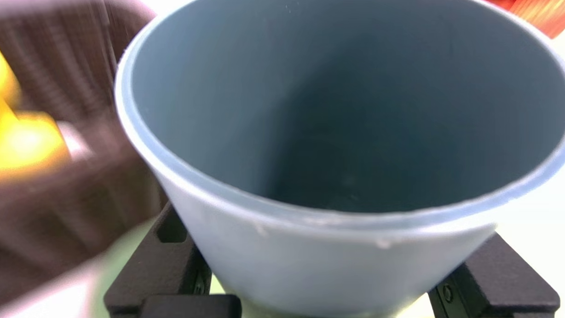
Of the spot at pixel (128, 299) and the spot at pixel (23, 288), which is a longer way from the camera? spot at pixel (23, 288)
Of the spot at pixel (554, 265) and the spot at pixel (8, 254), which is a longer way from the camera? spot at pixel (554, 265)
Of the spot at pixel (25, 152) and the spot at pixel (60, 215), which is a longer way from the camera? spot at pixel (25, 152)
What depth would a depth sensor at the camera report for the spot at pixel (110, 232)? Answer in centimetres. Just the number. 15.1
